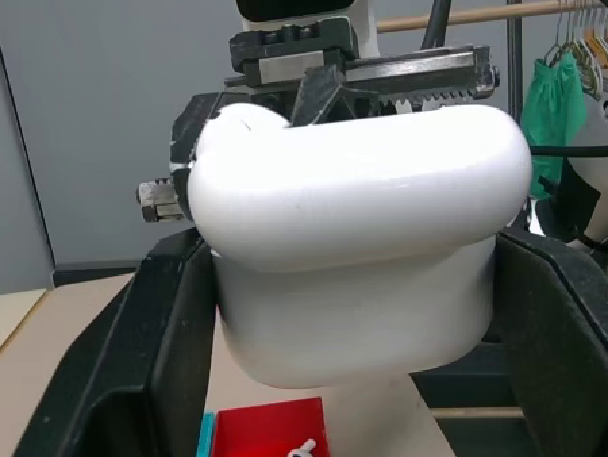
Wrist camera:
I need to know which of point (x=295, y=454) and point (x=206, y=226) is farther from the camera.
point (x=295, y=454)
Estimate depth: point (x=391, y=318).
approximately 9.2 cm
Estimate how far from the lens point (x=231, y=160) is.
approximately 7.5 cm
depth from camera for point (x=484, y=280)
approximately 9.2 cm
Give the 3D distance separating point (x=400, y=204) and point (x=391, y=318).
approximately 2.7 cm
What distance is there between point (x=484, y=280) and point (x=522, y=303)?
approximately 0.9 cm
